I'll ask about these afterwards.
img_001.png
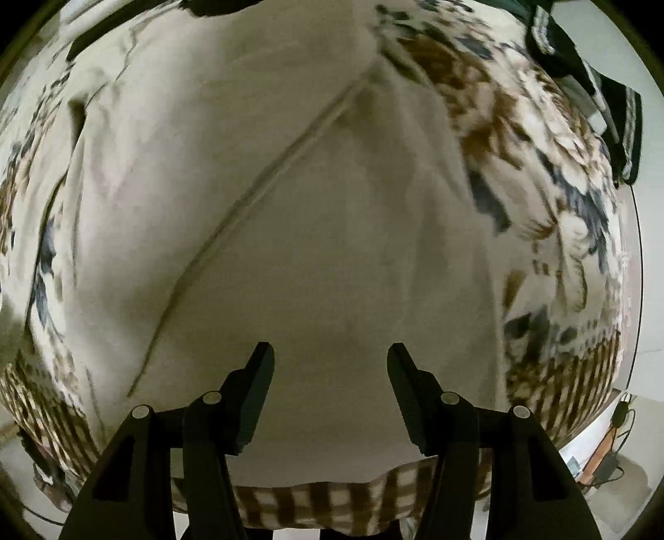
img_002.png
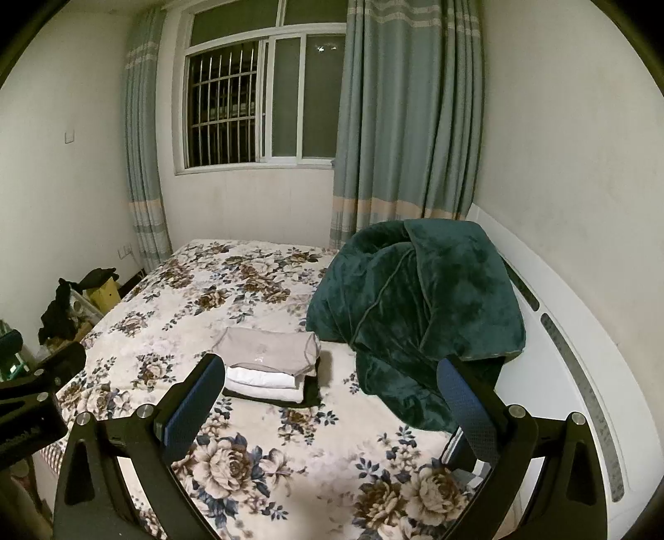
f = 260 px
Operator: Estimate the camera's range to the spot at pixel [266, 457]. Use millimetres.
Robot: 568 mm.
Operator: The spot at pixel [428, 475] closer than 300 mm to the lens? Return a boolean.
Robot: False
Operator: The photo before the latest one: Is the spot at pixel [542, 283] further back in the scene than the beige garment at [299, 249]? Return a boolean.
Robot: True
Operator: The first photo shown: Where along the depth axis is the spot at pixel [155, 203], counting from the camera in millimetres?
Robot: 130 mm.
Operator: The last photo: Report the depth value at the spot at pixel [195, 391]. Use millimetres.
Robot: 88 mm.
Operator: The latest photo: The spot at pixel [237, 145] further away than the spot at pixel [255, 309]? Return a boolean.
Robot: True
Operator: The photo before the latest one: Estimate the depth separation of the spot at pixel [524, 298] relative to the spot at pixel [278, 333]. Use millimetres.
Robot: 24 mm.
